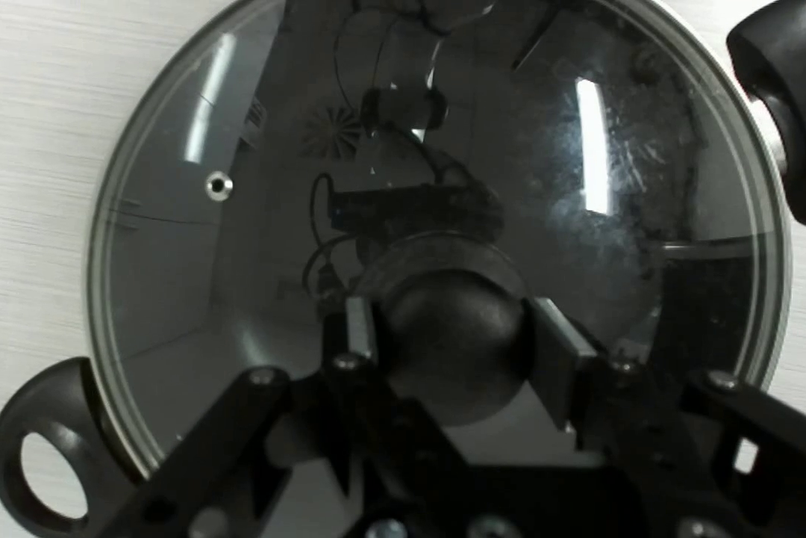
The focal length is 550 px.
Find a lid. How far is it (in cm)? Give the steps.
Pixel: (358, 144)
Edges: (90, 252), (767, 153)
Apparent span = sqrt((767 - 90)^2 + (252 - 153)^2) = 684 px
Actual span: about 23.9 cm
Distance from the camera = focal length * actual span / apparent span = 550 * 23.9 / 684 = 19.2 cm
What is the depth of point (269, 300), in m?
0.203
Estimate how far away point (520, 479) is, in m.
0.093
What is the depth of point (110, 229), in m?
0.198
